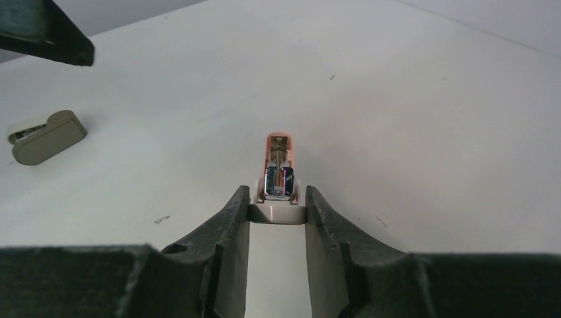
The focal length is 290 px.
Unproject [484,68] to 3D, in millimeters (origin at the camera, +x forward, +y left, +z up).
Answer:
(397, -284, 128)

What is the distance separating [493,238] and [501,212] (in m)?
0.031

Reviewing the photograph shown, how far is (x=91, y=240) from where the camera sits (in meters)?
0.234

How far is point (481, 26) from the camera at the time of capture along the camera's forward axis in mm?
468

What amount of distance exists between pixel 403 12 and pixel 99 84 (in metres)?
0.514

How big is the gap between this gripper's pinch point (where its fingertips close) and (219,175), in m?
0.142

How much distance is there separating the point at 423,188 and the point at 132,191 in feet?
0.897

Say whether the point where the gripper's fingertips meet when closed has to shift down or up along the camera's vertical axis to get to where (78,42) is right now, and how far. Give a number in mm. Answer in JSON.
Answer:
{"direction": "up", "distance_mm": 83}

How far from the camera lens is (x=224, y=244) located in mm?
77

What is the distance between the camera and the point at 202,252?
68mm

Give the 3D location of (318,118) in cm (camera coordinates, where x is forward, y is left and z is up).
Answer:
(33.1, -4.1, 4.8)

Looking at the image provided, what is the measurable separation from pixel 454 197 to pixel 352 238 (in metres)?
0.226

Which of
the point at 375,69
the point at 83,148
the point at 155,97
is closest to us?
the point at 83,148

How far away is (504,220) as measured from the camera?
0.799 feet

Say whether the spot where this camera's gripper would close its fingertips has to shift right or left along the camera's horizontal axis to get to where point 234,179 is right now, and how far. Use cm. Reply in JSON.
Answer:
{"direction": "left", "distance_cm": 4.5}

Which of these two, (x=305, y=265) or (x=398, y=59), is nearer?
(x=305, y=265)

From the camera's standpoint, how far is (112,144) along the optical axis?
30.5cm

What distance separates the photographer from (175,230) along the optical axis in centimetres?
23.9

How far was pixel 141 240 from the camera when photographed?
0.234 meters

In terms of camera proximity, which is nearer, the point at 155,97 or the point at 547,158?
the point at 547,158

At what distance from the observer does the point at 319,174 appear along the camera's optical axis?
10.95 inches

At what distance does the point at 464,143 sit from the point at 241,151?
239 millimetres

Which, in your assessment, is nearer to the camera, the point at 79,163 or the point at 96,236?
the point at 96,236

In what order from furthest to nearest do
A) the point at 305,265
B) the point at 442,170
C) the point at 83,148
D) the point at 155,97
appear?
1. the point at 155,97
2. the point at 83,148
3. the point at 442,170
4. the point at 305,265

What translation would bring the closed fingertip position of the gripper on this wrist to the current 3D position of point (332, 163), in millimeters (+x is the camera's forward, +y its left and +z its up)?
(138, -52, 13)

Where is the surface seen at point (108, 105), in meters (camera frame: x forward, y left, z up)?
(0.348, 0.215, 0.067)

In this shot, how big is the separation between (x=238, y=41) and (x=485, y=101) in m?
0.356
